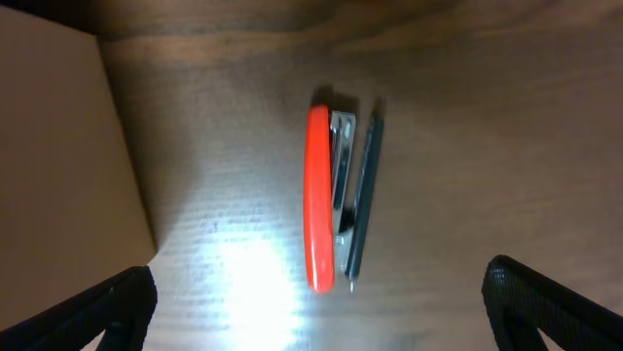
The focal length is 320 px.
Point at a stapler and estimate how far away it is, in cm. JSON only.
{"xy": [334, 222], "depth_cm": 18.4}
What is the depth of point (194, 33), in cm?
17.3
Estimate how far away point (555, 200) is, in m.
0.187
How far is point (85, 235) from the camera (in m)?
0.143
